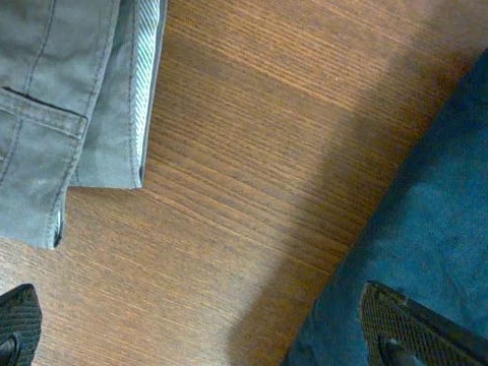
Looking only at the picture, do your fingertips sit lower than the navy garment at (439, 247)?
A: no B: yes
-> B
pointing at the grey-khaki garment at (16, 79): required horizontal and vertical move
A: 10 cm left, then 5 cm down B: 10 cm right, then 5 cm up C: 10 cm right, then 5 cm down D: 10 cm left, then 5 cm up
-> D
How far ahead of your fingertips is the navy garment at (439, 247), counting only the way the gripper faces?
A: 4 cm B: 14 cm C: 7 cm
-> C
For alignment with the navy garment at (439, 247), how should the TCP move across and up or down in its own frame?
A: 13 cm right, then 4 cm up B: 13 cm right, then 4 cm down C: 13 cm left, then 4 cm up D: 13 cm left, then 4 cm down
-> B
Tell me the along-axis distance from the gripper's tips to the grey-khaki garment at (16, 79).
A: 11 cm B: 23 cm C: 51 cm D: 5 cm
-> A
